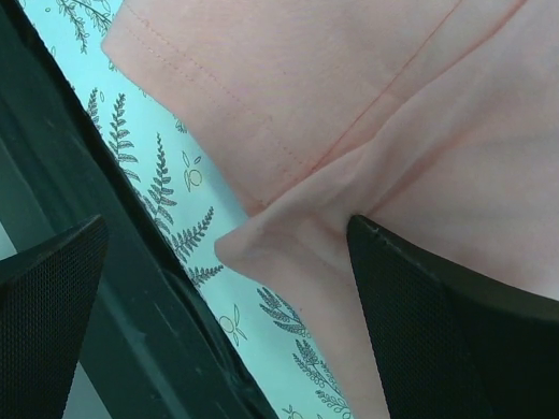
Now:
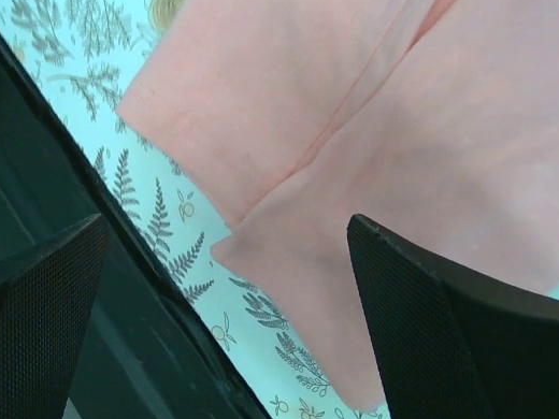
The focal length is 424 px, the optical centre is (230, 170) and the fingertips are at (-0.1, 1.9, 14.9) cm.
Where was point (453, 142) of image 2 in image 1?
out of view
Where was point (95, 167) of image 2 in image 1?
[88, 111]
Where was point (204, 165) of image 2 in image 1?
[215, 127]
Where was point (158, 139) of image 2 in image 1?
[155, 87]
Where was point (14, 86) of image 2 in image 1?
out of view
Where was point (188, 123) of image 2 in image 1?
[193, 67]
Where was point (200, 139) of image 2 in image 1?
[209, 90]
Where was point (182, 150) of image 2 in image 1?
[186, 104]
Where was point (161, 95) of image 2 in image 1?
[158, 25]
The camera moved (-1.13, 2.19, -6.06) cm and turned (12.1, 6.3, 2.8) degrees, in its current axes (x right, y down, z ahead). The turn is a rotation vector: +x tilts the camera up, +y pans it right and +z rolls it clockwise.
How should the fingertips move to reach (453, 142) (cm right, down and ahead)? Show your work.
Same point in image 1: out of view, so can't triangulate
Estimated depth ≈ 18.2 cm
Right of the camera = (x - centre x) · depth / focal length = (453 - 230) · 18.2 / 424 = 9.6 cm
Down from the camera = (y - centre y) · depth / focal length = (142 - 170) · 18.2 / 424 = -1.2 cm
From the fingertips = (right, down, depth) - fingertips = (9.6, -1.2, 18.2) - (-0.1, 1.9, 14.9) = (9.7, -3.1, 3.3) cm
If I closed now, would that point be between the fingertips? no
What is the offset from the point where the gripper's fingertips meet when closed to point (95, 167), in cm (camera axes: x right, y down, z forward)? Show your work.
Same point in image 1: (88, 111)
Lens distortion: small
Corrected for the turn = (88, 111) rotated by (-12.1, -6.3, -2.8) degrees = (34, 209)
Shift in x = 34 - 95 = -61 px
Pixels from centre = 34 - 230 = -196 px
Depth = (focal length · move right - pixels from centre · move ahead) / shift = (424 · (-1.13) - (-196) · (-6.06)) / (-61) = (-479.12 - 1187.76) / (-61) = -1666.88 / (-61) = 27.3 cm
Right of the camera = (x - centre x) · depth / focal length = (95 - 230) · 27.3 / 424 = -8.7 cm
Down from the camera = (y - centre y) · depth / focal length = (167 - 170) · 27.3 / 424 = -0.2 cm
From the fingertips = (right, down, depth) - fingertips = (-8.7, -0.2, 27.3) - (-0.1, 1.9, 14.9) = (-8.6, -2.1, 12.4) cm
If I closed now, would that point be between the fingertips? no
